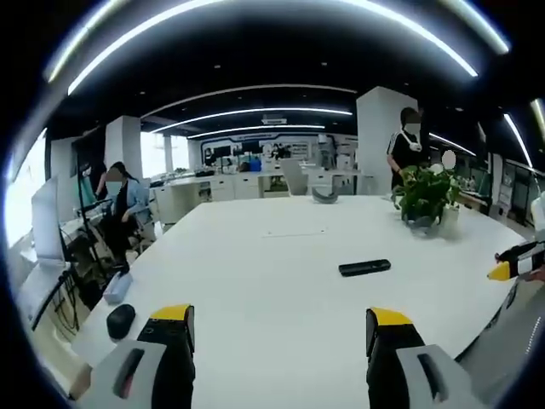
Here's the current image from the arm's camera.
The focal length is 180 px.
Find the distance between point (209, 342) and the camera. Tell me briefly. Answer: 0.24 metres or so.
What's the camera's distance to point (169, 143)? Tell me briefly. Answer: Close to 4.04 metres.
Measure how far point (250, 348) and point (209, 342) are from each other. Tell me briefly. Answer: Somewhere around 0.08 metres.
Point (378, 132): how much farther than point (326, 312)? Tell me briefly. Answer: 2.08 metres.
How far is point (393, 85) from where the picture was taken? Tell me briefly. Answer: It's about 1.94 metres away.
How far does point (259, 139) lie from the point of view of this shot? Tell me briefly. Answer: 4.50 metres from the camera.
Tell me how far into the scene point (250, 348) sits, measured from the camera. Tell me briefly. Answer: Close to 0.24 metres.
